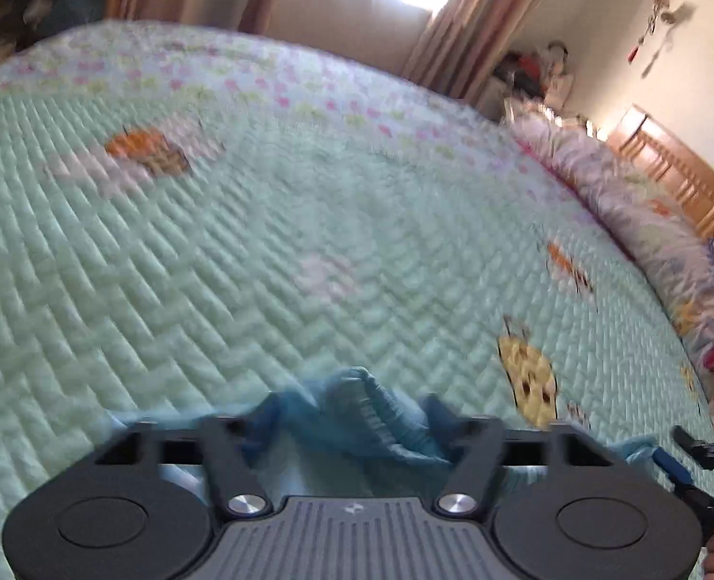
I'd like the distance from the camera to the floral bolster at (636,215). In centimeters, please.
76.4 centimeters
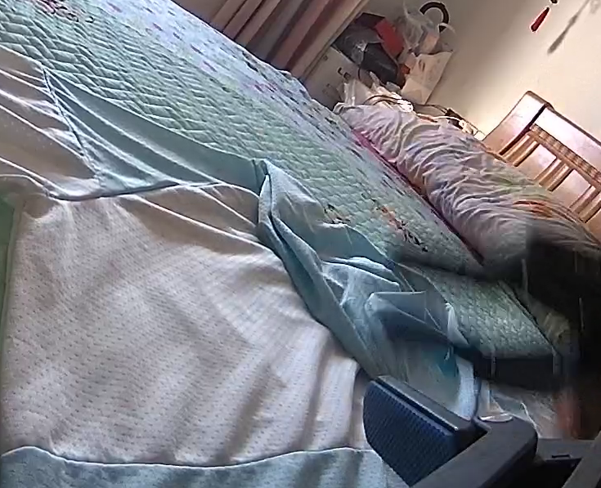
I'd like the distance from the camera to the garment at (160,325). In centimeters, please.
21.2 centimeters
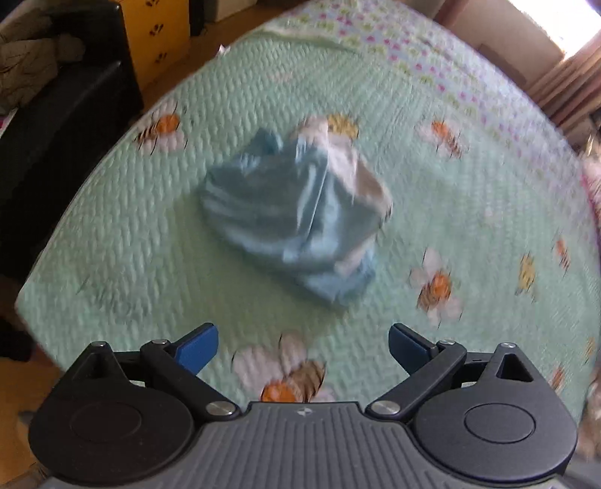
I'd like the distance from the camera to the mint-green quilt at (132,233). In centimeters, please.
36.9 centimeters
